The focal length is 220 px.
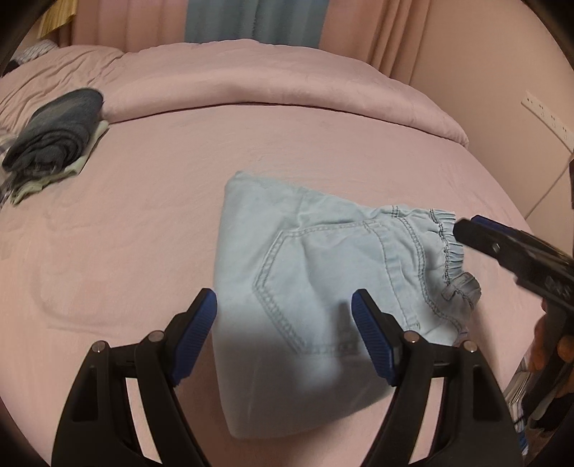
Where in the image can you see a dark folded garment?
[57, 133]

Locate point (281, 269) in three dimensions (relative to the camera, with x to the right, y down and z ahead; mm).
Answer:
(-3, 25, 156)

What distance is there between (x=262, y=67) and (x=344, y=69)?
41.1 centimetres

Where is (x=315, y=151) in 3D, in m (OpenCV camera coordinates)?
(0.048, -0.136, 0.340)

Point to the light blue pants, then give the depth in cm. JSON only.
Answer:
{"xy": [309, 273], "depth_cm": 15.7}

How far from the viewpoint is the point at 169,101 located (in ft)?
1.19

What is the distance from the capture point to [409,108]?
0.51 m

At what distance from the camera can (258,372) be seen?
11.7 centimetres

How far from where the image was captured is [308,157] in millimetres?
324

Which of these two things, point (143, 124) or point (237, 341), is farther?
point (143, 124)

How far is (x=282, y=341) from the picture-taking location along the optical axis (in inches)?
5.04

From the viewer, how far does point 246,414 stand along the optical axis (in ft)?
0.33

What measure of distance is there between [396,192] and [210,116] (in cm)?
37.5

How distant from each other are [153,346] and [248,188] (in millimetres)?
159

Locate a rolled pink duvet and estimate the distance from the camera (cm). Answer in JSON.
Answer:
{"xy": [273, 83], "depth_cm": 40.9}

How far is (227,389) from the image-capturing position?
11.0cm

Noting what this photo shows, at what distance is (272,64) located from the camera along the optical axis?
49.4 centimetres

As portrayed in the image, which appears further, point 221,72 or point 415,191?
point 221,72

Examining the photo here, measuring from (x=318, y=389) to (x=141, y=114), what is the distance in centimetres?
56.2
